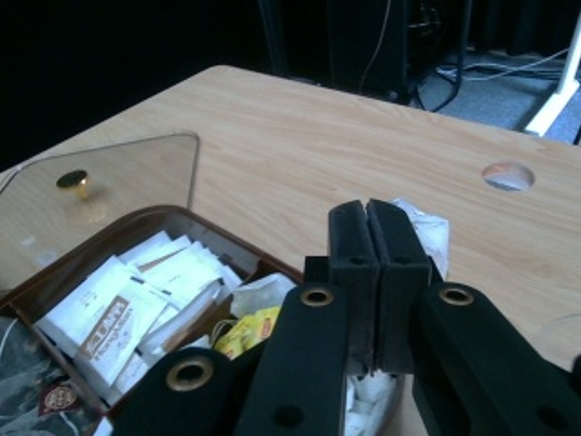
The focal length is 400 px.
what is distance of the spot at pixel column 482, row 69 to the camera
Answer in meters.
approximately 1.885 meters
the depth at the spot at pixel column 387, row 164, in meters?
approximately 0.427 meters
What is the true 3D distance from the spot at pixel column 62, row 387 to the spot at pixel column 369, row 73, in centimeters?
approximately 158.5 centimeters
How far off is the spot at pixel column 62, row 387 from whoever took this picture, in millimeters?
approximately 246 millimeters
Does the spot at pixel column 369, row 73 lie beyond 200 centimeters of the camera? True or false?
false
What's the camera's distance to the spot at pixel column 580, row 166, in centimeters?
approximately 37.3 centimeters
